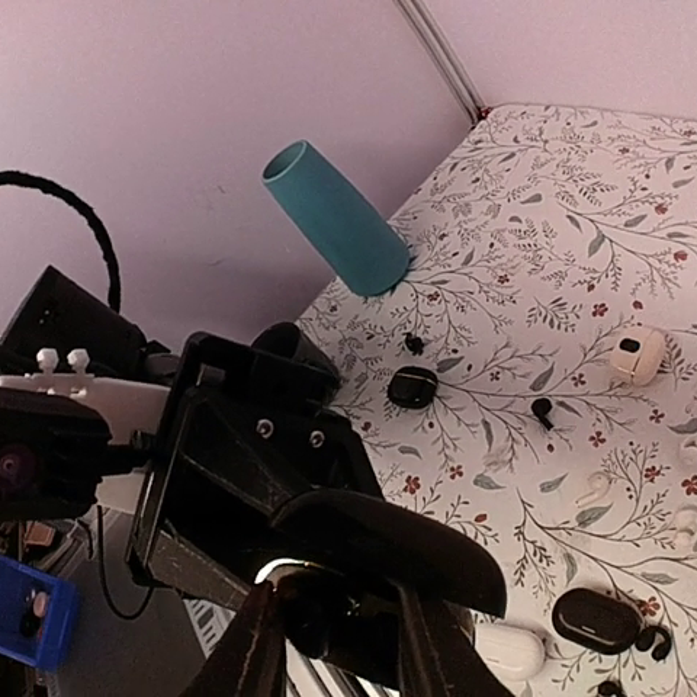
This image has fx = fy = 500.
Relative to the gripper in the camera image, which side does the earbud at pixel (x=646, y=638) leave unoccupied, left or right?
left
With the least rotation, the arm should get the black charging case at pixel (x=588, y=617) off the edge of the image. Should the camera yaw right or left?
left
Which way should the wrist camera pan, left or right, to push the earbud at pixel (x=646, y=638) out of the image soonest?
left
